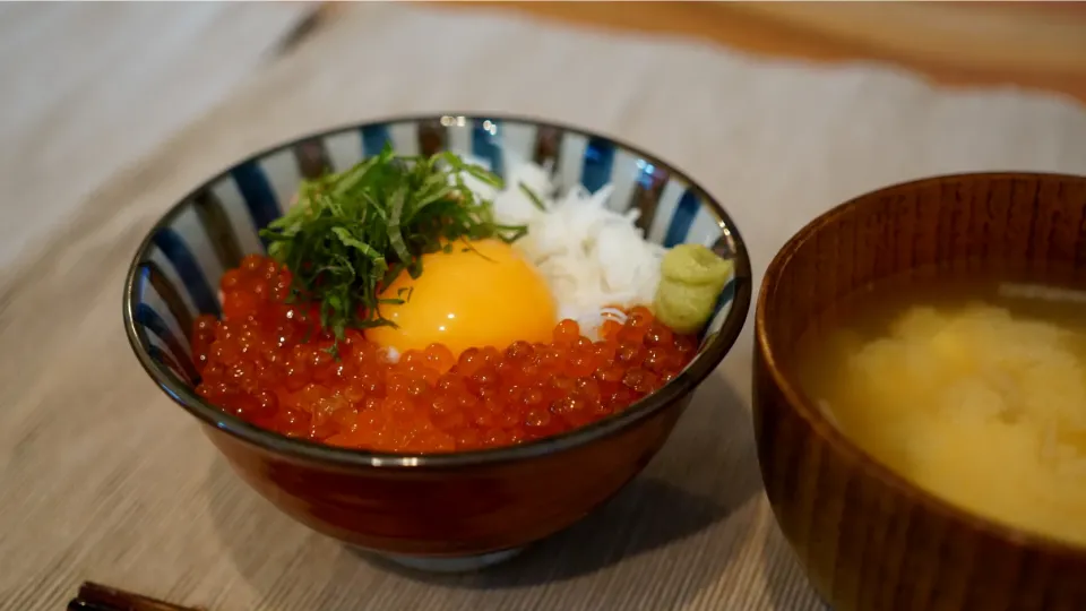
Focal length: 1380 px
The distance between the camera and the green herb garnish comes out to 0.292 metres.
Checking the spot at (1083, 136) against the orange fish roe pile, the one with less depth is the orange fish roe pile.
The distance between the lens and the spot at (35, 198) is 0.375 metres.
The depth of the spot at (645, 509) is 0.282 metres.
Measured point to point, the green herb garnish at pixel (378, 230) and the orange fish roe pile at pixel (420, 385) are 0.045 metres apart.
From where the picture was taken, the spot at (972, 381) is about 0.245 metres away.
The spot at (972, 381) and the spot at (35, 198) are 0.254 metres apart.
